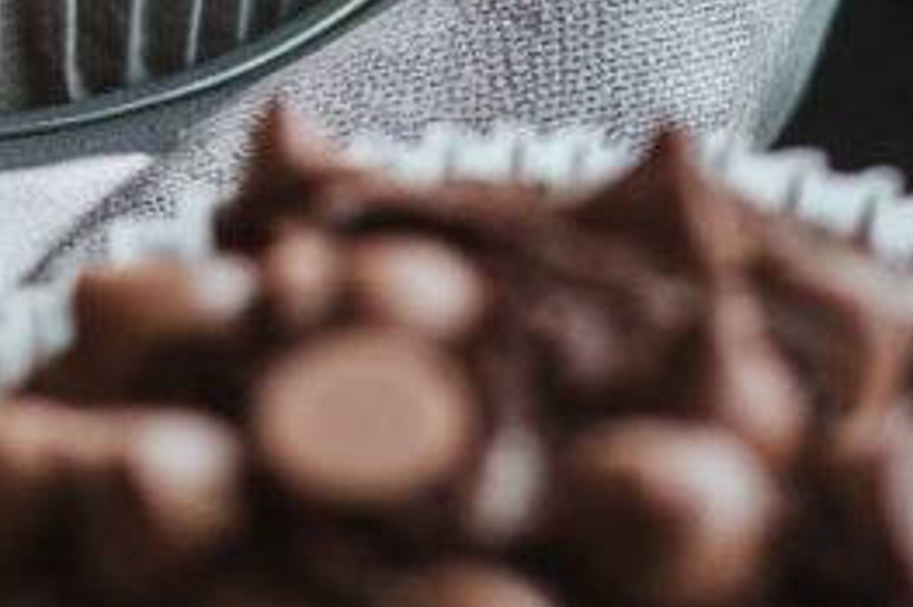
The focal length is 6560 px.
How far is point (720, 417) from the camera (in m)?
0.32
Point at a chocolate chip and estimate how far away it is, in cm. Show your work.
Pixel: (366, 421)
Endpoints: (251, 417), (480, 421)
Size in pixels = sqrt((480 - 251)**2 + (421 - 417)**2) = 229 px
True size ~ 1.1 cm
Depth = focal length * true size / size in pixels = 6560 * 1.1 / 229 = 31.5 cm
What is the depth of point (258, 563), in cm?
31.6
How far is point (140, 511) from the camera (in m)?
0.32
